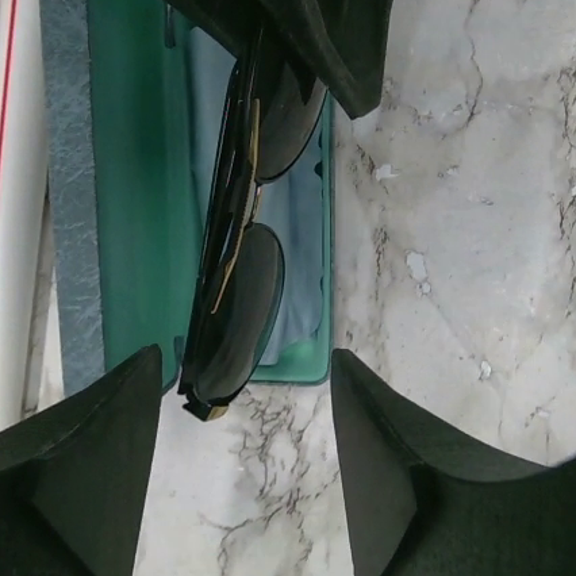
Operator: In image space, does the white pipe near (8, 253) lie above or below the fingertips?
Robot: above
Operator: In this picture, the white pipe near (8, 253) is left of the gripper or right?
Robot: left
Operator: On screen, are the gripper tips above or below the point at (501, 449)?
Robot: above
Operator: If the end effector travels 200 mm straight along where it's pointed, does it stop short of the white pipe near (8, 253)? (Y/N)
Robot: N
